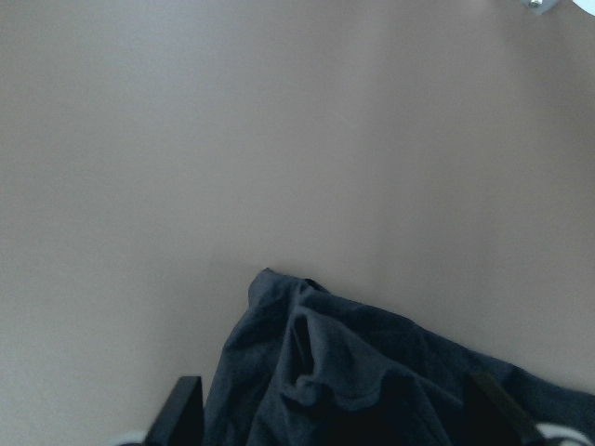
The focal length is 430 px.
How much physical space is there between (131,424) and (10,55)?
9.48 inches

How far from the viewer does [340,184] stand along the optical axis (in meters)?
0.300

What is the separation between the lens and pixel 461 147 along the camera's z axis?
342 millimetres

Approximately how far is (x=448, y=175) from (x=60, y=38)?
0.954ft

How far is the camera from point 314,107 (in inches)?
12.61

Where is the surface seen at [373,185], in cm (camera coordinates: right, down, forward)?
(5.3, -2.9, 30.7)

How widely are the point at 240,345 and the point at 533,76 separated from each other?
0.358 m

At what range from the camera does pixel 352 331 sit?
0.813 ft

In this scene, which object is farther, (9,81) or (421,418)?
(9,81)

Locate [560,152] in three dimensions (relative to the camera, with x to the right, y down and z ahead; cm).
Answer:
(22.2, -6.2, 36.6)

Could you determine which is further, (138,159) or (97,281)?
(138,159)

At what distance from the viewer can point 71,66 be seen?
28.4 centimetres

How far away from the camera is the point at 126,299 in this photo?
0.231 meters

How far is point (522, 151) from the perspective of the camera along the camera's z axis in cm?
35.6

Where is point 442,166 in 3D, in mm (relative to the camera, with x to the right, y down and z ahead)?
(111, -45, 330)

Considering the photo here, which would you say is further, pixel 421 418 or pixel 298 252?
pixel 298 252

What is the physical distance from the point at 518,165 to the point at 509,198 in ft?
0.114

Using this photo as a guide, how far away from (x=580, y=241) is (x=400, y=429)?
0.220 meters

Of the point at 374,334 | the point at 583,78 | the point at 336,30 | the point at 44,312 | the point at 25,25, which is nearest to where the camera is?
the point at 44,312

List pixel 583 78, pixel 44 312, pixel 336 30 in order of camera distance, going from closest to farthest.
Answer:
pixel 44 312 < pixel 336 30 < pixel 583 78

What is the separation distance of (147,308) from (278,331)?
2.82 inches

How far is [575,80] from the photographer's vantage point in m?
0.407

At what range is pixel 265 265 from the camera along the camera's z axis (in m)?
0.260
